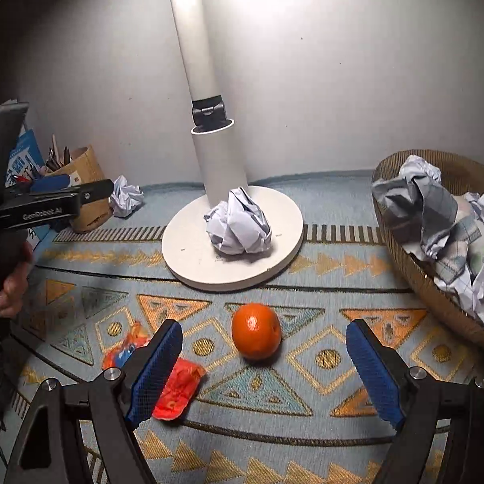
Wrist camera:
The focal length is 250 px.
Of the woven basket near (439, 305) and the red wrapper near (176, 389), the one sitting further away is the red wrapper.
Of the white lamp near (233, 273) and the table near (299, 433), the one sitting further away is the white lamp.
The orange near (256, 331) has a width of 0.036 meters.
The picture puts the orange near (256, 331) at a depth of 0.159 meters.
